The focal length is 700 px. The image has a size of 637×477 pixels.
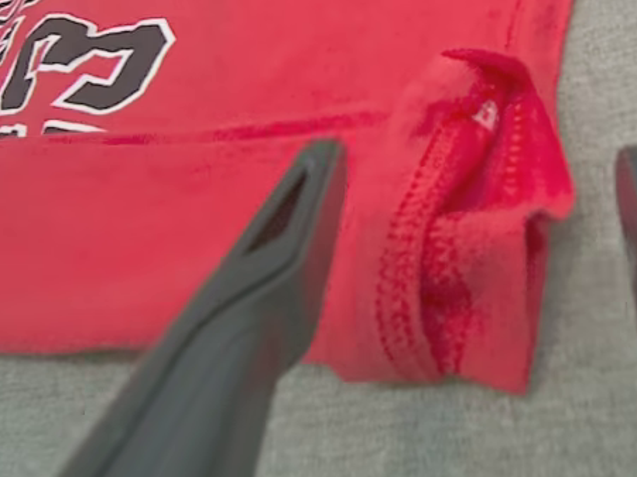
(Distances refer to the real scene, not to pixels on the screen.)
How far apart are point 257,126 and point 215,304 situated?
0.11 metres

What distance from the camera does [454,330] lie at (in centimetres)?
12.9

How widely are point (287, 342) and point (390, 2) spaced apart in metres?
0.12

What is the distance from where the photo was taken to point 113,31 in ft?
0.82

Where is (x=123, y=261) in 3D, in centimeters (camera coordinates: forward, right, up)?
(18.6, -4.6, -0.5)

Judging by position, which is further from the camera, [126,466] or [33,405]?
[33,405]

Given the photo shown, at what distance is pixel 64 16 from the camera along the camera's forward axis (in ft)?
0.91

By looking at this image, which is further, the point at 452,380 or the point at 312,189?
the point at 452,380

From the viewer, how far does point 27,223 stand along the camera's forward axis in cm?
21.1

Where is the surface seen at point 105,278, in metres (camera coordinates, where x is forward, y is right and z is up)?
(0.185, -0.050, -0.008)

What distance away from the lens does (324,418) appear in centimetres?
14.2

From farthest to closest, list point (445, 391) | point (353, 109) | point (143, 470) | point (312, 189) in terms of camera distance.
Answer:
point (353, 109)
point (445, 391)
point (312, 189)
point (143, 470)

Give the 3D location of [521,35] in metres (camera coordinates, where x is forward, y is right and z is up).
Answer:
(0.150, 0.046, 0.047)

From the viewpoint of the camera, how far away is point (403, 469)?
0.13 meters

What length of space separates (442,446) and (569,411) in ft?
0.08

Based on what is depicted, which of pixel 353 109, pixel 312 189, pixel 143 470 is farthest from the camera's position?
pixel 353 109

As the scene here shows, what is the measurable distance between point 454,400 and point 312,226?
5.4 centimetres

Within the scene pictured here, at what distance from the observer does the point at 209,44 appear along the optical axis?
21.5 cm

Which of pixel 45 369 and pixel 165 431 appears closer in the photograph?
pixel 165 431

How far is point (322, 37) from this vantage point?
19.1 centimetres

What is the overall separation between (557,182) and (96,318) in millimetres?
112

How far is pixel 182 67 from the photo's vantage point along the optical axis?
0.709 feet

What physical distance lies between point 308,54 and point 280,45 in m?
0.01
